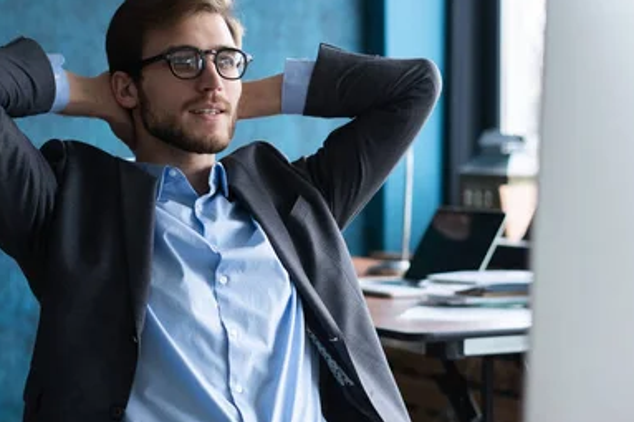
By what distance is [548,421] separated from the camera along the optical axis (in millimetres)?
806

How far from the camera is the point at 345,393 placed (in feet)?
6.09

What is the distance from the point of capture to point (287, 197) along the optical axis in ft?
6.60

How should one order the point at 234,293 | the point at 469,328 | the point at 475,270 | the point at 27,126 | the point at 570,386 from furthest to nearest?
the point at 27,126 > the point at 475,270 > the point at 469,328 > the point at 234,293 > the point at 570,386

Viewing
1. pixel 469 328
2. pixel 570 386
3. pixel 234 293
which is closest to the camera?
pixel 570 386

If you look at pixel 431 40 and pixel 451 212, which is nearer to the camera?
pixel 451 212

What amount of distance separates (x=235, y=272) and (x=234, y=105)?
0.29 meters

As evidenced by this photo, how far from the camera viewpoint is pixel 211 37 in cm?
198

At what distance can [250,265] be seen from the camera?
188 cm

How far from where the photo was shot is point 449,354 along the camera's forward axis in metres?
2.60

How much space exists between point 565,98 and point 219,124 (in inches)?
47.4

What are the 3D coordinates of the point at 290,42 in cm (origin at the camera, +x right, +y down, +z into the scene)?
(-10, -62, 479)

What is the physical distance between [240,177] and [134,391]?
382mm

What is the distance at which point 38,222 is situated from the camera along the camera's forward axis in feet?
6.11

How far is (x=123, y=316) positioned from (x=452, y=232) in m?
1.77

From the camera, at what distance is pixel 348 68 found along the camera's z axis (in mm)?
2150

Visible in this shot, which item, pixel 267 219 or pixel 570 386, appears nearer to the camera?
pixel 570 386

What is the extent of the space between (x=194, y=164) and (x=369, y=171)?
30 centimetres

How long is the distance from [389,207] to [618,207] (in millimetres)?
4046

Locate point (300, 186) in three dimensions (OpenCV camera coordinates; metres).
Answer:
(-0.03, -0.04, 2.01)

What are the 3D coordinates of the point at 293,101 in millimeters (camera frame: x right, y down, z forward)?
(-38, -180, 2138)

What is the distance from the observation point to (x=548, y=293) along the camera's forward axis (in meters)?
0.80
